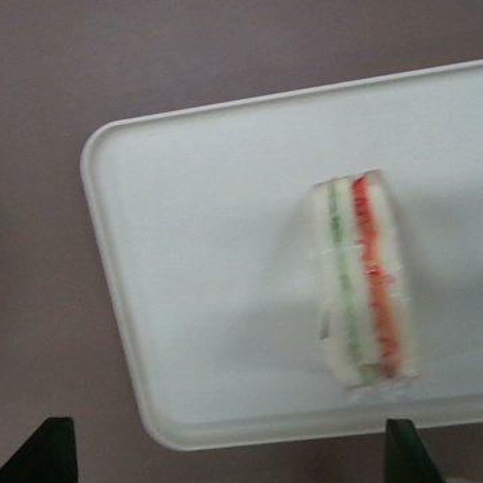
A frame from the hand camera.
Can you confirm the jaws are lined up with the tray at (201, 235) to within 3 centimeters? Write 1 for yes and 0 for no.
0

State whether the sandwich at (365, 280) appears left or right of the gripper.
I'd say right.

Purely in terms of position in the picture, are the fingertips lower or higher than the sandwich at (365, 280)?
The fingertips are lower in the picture.

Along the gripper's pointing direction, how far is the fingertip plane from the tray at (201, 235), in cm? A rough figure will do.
It's 24 centimeters.

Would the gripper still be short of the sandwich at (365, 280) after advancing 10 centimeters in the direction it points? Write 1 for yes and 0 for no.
1

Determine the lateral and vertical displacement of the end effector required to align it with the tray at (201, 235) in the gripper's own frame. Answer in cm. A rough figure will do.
Move the gripper 4 centimeters to the left and 3 centimeters up.

